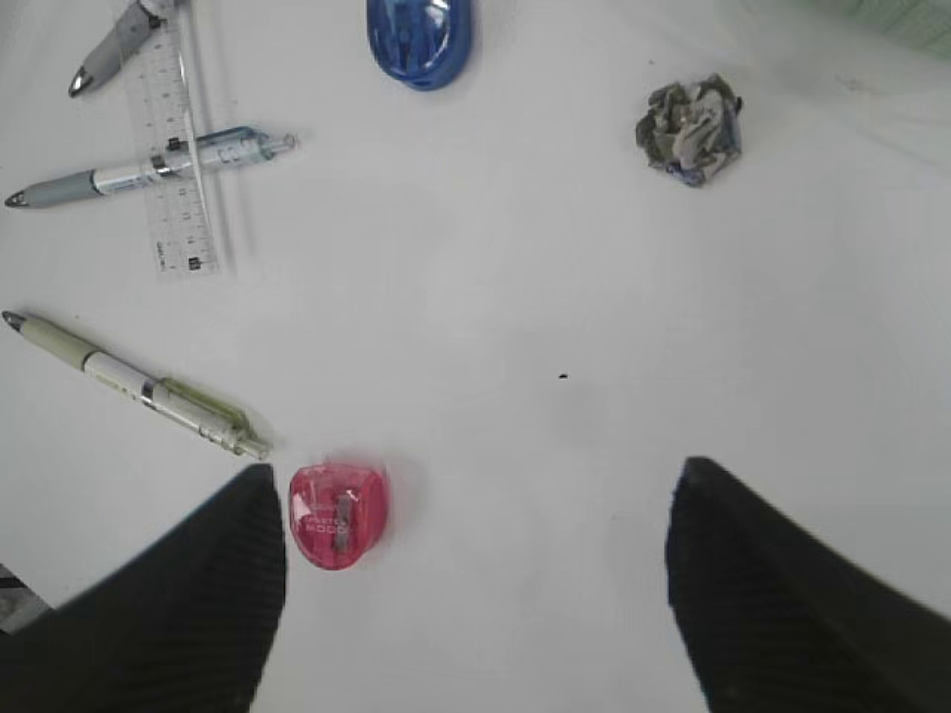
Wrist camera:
Question: What's the remaining forward stroke to the pink sharpener? Roughly is fine.
Answer: 5 inches.

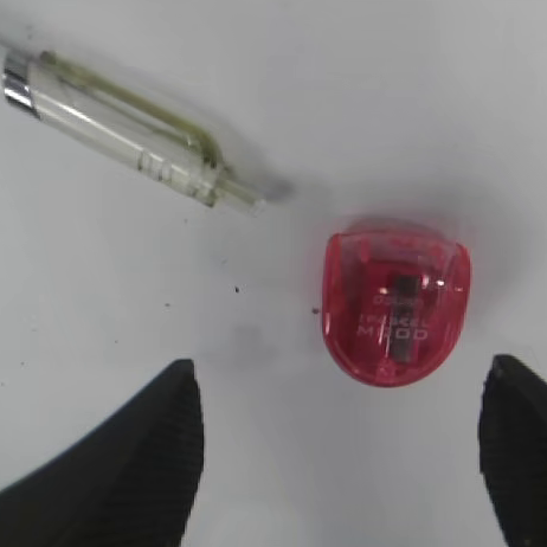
Question: What's the remaining forward stroke to the red pencil sharpener? Roughly is fine.
Answer: 1 inch.

